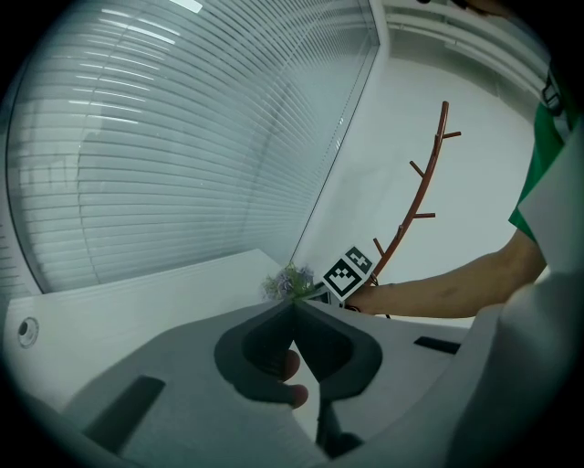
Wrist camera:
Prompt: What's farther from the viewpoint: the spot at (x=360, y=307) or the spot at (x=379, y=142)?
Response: The spot at (x=379, y=142).

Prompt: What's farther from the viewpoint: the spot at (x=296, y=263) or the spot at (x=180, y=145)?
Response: The spot at (x=296, y=263).

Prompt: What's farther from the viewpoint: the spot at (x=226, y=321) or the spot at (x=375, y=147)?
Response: The spot at (x=375, y=147).

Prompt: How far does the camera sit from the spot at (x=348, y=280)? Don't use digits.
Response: Two hundred twenty-one millimetres.

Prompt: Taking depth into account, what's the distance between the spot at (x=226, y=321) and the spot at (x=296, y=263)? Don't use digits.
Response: Nine hundred twenty-seven millimetres.

